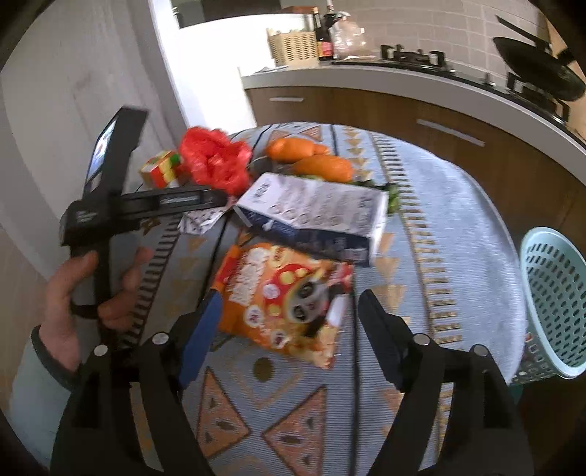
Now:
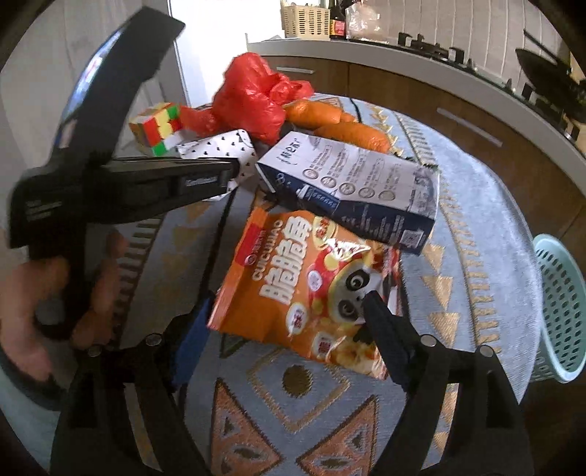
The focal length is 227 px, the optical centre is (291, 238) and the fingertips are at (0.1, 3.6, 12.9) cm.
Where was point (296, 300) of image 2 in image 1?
[253, 304]
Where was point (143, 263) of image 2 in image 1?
[157, 286]
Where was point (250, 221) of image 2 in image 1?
[228, 254]
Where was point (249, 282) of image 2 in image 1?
[224, 293]
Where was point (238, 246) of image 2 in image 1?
[219, 270]
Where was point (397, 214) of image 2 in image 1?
[338, 236]
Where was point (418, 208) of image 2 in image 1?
[357, 229]
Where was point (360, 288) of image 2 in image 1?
[308, 296]
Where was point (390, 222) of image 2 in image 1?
[335, 243]
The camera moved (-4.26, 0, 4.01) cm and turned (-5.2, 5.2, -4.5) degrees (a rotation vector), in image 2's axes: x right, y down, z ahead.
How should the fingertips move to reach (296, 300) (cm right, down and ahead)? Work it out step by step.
Match in image 1: (253, 304)
Lens distortion: small
With the camera's turn undone = (253, 304) rotated by (5.2, -5.2, 4.5) degrees = (228, 279)
Parallax in x = 228 - 296 = -68 px
Pixels from centre = 228 - 291 = -63 px
Depth = (focal length * move right - pixels from centre * move ahead) / parallax = (227 * (-4.26) - (-63) * 4.01) / (-68) = (-967.02 - (-252.63)) / (-68) = -714.39 / (-68) = 10.5 cm
Right of the camera = (x - centre x) * depth / focal length = (296 - 291) * 10.5 / 227 = 0.2 cm
Down from the camera = (y - centre y) * depth / focal length = (300 - 238) * 10.5 / 227 = 2.9 cm
Offset = (right, down, depth) - fingertips = (0.2, 2.9, 10.5) - (0.1, 3.6, 12.9) = (0.1, -0.7, -2.4) cm
If I closed now, would that point be between the fingertips? maybe
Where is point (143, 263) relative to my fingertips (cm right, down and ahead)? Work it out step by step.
Match in image 1: (157, 286)
Lens distortion: too large to triangulate
Depth: about 15.0 cm
Right of the camera: about -11.7 cm
Down from the camera: about 2.0 cm
Offset = (right, down, depth) - fingertips = (-11.7, 2.0, 15.0) - (0.1, 3.6, 12.9) = (-11.8, -1.6, 2.1) cm
If I closed now, would that point be between the fingertips? no
